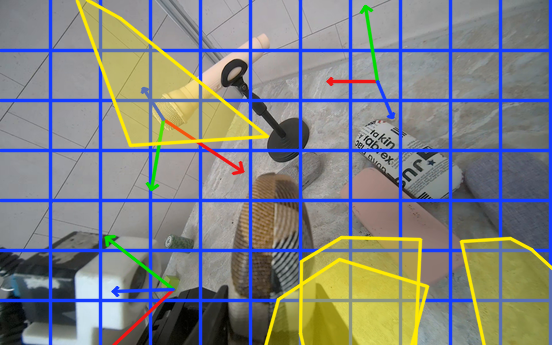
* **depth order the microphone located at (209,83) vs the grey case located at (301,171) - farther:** The grey case.
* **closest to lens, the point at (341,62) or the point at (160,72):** The point at (341,62).
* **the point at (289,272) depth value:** 6.5 cm.
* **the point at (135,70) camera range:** 55.0 cm.
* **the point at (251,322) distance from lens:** 6.8 cm.
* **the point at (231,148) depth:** 66.5 cm.
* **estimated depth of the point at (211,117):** 73.6 cm.
